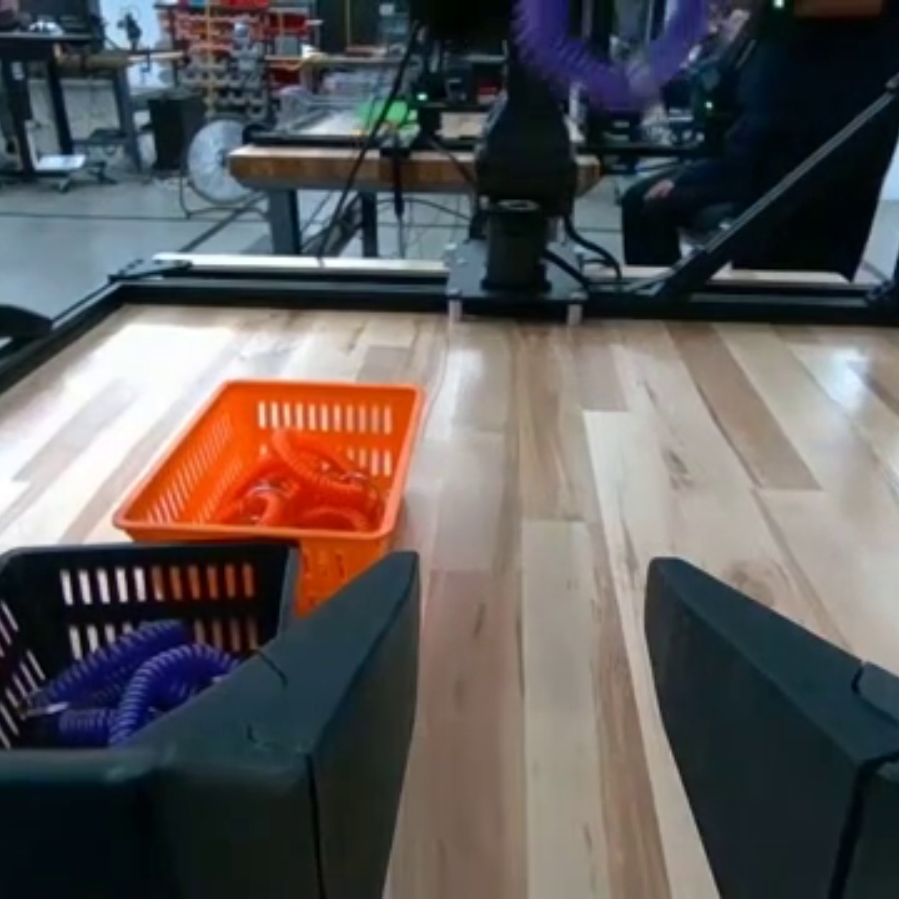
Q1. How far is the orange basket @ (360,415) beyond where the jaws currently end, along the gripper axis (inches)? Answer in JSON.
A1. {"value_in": 13.0}

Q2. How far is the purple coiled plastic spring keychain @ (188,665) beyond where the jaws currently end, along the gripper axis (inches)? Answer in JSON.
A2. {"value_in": 5.2}

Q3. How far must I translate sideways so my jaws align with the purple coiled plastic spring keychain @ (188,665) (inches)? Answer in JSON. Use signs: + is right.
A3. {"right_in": -4.2}

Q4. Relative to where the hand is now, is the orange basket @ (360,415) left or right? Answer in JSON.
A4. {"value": "left"}

